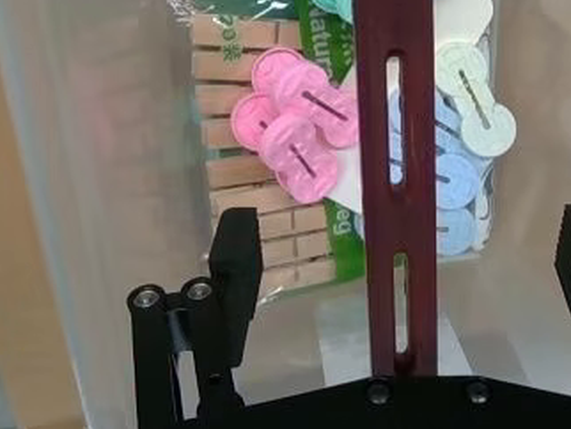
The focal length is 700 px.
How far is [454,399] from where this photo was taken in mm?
121

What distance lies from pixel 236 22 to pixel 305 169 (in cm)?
6.8

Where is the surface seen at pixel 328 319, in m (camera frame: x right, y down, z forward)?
(0.021, 0.049, 0.333)

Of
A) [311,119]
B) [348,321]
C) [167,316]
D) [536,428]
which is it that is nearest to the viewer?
[536,428]

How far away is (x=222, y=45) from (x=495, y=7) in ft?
0.432

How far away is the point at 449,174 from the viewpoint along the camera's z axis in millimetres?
297

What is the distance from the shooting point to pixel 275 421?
122 millimetres

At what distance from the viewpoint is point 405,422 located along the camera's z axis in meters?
0.118

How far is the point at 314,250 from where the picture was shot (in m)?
0.327

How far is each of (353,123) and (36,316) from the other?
21.2cm

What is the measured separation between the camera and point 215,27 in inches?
11.31

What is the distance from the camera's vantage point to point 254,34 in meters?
0.289

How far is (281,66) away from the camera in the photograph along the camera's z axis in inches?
11.40

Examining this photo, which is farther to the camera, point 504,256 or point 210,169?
point 504,256

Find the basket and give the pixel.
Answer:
(31,123)

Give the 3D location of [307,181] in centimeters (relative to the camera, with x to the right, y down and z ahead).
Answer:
(1.0, -1.4, 29.4)

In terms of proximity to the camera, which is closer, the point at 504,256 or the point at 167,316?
the point at 167,316

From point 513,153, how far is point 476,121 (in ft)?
0.249
